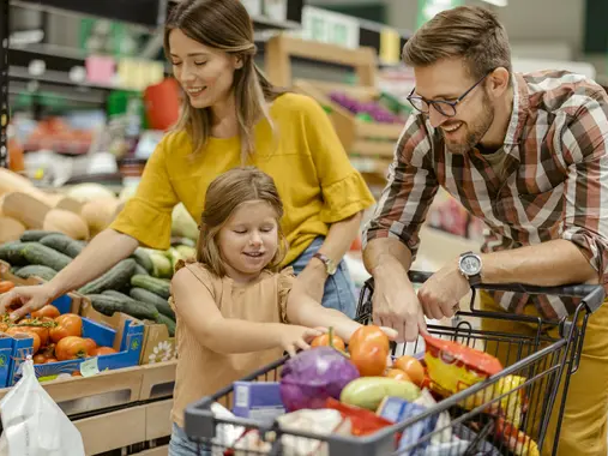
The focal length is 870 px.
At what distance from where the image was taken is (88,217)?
159 inches

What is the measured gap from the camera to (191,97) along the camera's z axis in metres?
2.50

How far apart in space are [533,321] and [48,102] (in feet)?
54.2

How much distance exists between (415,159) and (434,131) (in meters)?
0.09

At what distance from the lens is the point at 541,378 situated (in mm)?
1828

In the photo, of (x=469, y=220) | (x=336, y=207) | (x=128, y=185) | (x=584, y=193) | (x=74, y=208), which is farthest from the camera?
(x=469, y=220)

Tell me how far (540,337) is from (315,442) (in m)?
0.76

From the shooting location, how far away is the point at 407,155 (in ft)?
7.58

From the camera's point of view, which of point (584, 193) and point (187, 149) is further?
point (187, 149)

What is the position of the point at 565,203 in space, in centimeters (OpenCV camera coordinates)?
(62, -6, 207)

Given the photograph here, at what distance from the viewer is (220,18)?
245cm

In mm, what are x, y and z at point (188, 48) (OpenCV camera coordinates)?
(-323, -503, 2442)

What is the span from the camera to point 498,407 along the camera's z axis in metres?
1.61

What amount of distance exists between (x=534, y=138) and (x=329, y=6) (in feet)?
57.9

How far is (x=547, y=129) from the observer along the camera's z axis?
2.08 meters

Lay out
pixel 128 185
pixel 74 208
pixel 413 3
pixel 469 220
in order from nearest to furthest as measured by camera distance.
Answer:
pixel 74 208
pixel 128 185
pixel 469 220
pixel 413 3

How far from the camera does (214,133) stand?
2648 mm

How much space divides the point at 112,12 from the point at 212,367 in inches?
124

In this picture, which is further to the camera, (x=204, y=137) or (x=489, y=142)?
(x=204, y=137)

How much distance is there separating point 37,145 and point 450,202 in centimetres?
751

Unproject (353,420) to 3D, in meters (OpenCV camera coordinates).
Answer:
(0.08, 0.31, 1.40)

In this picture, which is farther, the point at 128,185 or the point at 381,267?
the point at 128,185

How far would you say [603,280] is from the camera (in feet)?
6.97
